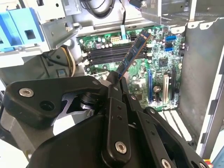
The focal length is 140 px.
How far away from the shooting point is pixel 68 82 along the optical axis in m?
0.10

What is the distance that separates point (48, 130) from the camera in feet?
0.22

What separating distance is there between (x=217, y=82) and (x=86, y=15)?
280mm

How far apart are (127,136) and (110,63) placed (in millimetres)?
289

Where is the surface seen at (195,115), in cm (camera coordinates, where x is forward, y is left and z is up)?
(32.2, -19.6, -7.5)

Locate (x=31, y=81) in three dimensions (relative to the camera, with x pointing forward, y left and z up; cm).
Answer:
(7.7, 4.5, 0.1)

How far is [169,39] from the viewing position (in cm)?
31.2

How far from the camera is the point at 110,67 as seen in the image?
35.4 centimetres

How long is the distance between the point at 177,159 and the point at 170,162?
2.1 centimetres

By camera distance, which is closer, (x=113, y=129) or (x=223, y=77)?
(x=113, y=129)

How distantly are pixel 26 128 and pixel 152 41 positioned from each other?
0.31 meters

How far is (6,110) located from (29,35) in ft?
0.46

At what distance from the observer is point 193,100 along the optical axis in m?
0.32

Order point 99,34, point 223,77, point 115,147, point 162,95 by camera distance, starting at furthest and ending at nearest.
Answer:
point 162,95 > point 99,34 > point 223,77 > point 115,147

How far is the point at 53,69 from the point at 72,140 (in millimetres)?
342

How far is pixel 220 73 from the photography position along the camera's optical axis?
0.19m

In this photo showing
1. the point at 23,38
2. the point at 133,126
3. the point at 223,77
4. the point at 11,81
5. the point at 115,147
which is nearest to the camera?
the point at 115,147

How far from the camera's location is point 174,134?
0.10 metres

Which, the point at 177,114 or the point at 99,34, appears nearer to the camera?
the point at 99,34

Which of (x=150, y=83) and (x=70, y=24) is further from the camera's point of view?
(x=150, y=83)

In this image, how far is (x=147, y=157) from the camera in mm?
67

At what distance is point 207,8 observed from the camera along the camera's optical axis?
23.2 centimetres

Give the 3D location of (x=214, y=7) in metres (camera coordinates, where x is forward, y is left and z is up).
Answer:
(0.216, -0.162, 0.121)
